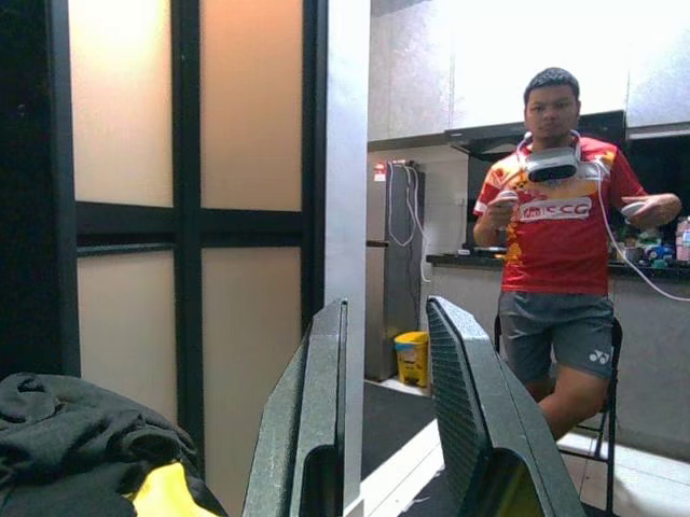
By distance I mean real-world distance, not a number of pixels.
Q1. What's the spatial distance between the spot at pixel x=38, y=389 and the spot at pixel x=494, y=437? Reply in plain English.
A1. As the crow flies, the spot at pixel x=38, y=389 to the spot at pixel x=494, y=437 is 44.2 centimetres.

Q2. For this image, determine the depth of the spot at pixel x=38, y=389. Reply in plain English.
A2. The range from the camera to the spot at pixel x=38, y=389 is 38.5 centimetres.

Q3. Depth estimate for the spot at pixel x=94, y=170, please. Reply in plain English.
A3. The depth of the spot at pixel x=94, y=170 is 77.8 centimetres.

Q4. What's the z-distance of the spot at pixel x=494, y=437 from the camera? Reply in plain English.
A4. The range from the camera to the spot at pixel x=494, y=437 is 6.9 centimetres.

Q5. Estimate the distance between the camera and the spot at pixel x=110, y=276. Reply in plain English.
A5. Measured from the camera, the spot at pixel x=110, y=276 is 81.1 centimetres away.

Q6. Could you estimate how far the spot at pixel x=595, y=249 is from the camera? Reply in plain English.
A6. From the lens, the spot at pixel x=595, y=249 is about 135.0 centimetres away.

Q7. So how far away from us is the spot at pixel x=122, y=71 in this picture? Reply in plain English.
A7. The spot at pixel x=122, y=71 sits 80.4 centimetres from the camera.

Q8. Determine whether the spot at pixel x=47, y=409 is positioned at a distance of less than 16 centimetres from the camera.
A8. nope

